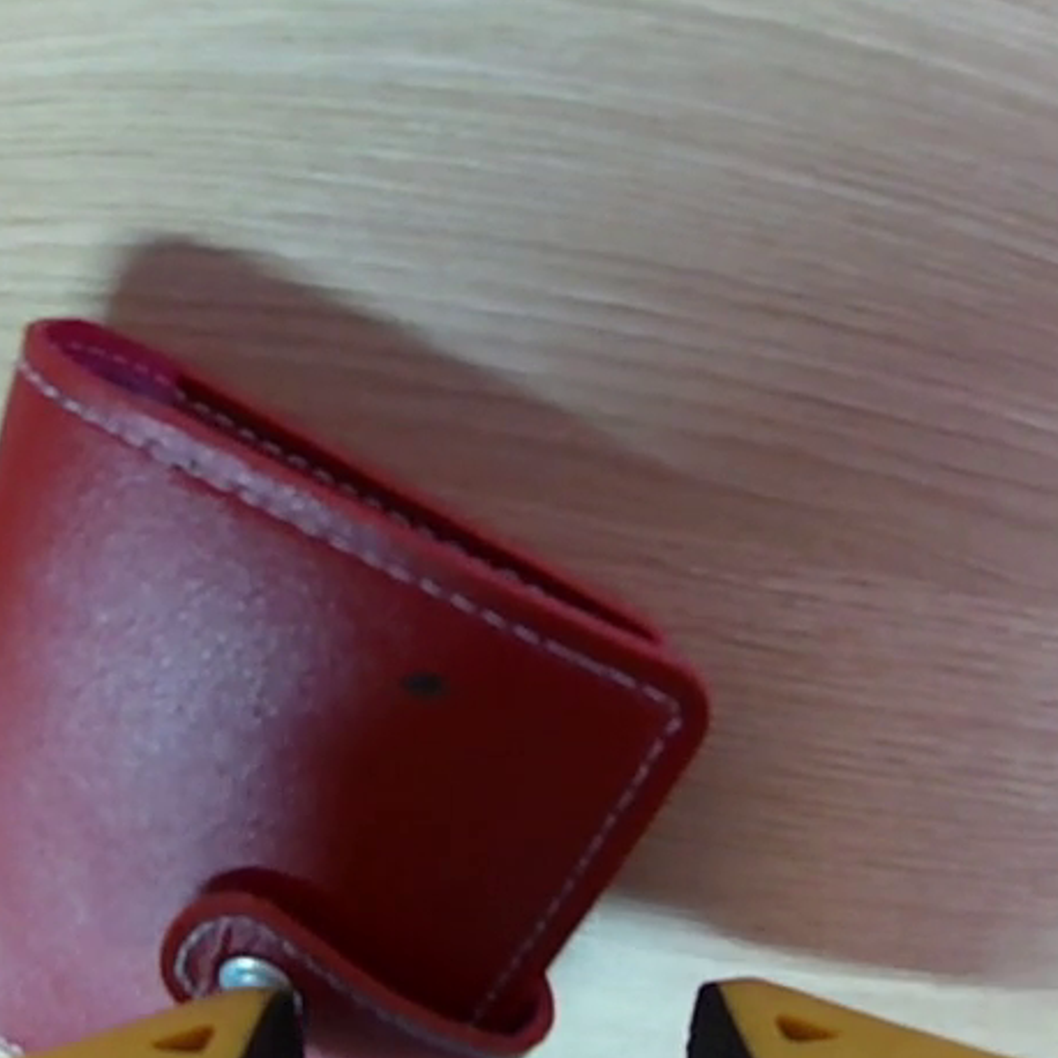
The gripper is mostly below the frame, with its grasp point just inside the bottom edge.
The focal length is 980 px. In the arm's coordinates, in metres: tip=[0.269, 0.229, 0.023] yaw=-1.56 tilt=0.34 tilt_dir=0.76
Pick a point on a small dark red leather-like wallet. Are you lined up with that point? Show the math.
Small dark red leather-like wallet: pixel (273, 717)
Where the gripper would land: (514, 1006)
Error right in the picture ≈ -0.023 m
Error up in the picture ≈ 0.033 m
Picture right, in the arm's axes = (cos(yaw), sin(yaw)) = (cos(-1.56), sin(-1.56)) = (0.011, -1.000)
Picture up, in the arm's axes = (-sin(yaw), cos(yaw)) = (1.000, 0.011)
Move = error right * picture right + error up * picture up = -0.023 * (0.011, -1.000) + 0.033 * (1.000, 0.011) = (0.033, 0.023) m
Goal = tip + move = (0.269, 0.229) + (0.033, 0.023) = (0.302, 0.252) m
Length of the move = sqrt(0.033^2 + 0.023^2) = 0.040 m
Lined up (within 0.02 m)? 0.040 >= 0.02, so no
